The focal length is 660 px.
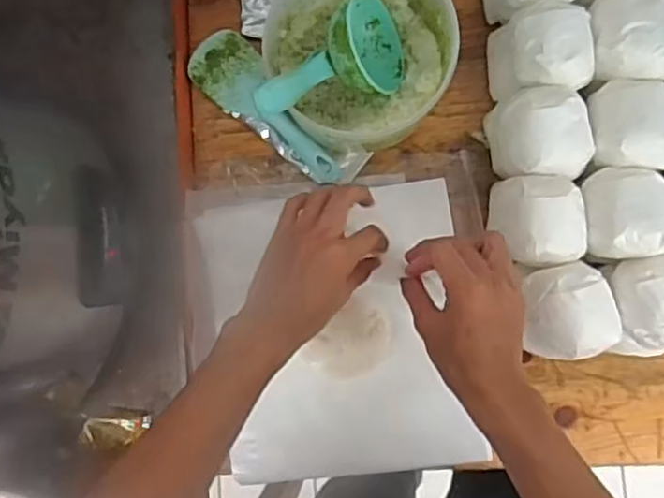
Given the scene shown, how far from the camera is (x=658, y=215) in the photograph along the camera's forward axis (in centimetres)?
58.2

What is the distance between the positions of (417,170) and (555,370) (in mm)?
232

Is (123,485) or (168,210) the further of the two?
(168,210)

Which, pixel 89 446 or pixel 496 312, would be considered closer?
pixel 496 312

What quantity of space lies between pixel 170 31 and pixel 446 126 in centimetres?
29.5

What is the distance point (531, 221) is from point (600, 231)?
0.06m

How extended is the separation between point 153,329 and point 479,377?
303 millimetres

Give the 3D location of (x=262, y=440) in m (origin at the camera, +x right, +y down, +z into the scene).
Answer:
(-0.070, 0.188, 0.659)

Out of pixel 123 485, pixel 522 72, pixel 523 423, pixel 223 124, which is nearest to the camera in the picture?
pixel 123 485

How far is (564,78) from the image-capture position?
1.915 feet

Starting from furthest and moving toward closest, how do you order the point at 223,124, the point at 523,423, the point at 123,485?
the point at 223,124, the point at 523,423, the point at 123,485

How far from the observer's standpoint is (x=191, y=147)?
671 millimetres

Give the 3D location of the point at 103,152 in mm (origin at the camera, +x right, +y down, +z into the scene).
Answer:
(-223, -95, 620)

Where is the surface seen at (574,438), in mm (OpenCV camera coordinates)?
(226, 176, 651)

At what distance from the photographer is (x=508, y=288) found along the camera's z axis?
52.0 centimetres

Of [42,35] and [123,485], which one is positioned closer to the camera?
[123,485]

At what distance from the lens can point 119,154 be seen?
2.038 feet

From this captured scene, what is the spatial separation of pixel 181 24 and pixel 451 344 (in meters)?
0.42

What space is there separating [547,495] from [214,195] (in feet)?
1.28

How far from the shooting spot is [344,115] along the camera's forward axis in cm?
63.8

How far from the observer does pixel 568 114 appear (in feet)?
1.90

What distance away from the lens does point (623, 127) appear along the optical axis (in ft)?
1.92

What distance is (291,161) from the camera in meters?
0.67
